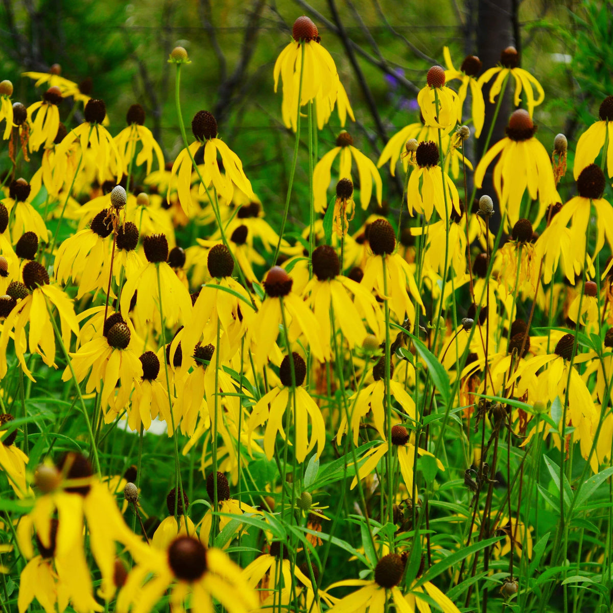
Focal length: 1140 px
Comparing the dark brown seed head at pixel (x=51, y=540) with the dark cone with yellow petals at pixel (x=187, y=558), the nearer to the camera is the dark cone with yellow petals.
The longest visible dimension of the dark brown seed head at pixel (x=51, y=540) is 20 mm.
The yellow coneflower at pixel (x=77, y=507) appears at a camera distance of 443 mm.
